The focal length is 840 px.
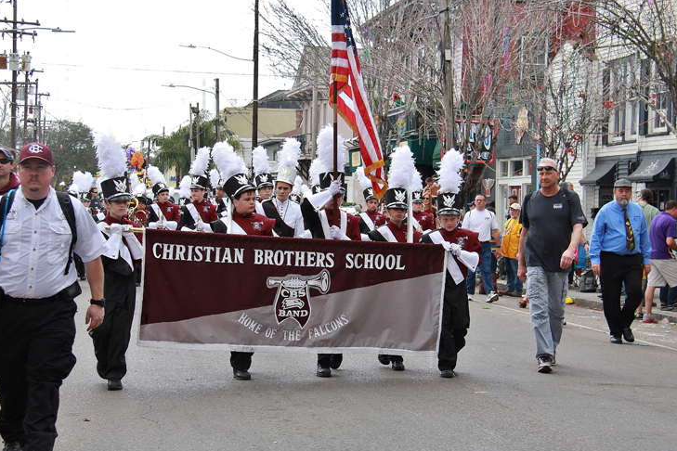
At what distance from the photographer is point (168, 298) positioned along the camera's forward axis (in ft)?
24.4

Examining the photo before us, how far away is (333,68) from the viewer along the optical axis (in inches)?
351

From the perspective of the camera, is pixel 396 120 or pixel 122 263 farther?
pixel 396 120

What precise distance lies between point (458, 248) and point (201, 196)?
24.3 feet

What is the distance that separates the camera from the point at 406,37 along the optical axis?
27014 mm

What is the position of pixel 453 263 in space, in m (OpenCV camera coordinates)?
(1.11, 0.36, 8.09)

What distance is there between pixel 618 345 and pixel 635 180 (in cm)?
1291

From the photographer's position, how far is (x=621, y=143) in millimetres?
23511

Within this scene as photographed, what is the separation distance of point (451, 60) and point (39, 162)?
16.6 meters

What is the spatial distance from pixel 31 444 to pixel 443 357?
4.18 meters

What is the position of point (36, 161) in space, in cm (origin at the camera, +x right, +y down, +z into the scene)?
(-178, -38, 496)

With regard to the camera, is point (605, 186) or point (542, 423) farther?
point (605, 186)

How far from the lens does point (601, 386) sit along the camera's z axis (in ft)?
24.7

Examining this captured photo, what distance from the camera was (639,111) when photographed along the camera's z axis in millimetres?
22737

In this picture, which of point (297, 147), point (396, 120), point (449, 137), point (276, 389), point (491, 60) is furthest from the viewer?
point (396, 120)

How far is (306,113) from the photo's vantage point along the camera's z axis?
184ft

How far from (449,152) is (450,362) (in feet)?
9.25

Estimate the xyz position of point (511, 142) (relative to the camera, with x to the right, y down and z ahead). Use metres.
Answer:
(6.17, -2.97, 29.97)

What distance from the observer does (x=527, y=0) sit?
2239cm

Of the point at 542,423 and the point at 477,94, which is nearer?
the point at 542,423

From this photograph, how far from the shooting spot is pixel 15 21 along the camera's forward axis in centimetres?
3989

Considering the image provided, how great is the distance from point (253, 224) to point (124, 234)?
1.37 metres

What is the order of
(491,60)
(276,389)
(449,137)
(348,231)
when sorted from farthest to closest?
(491,60) → (449,137) → (348,231) → (276,389)
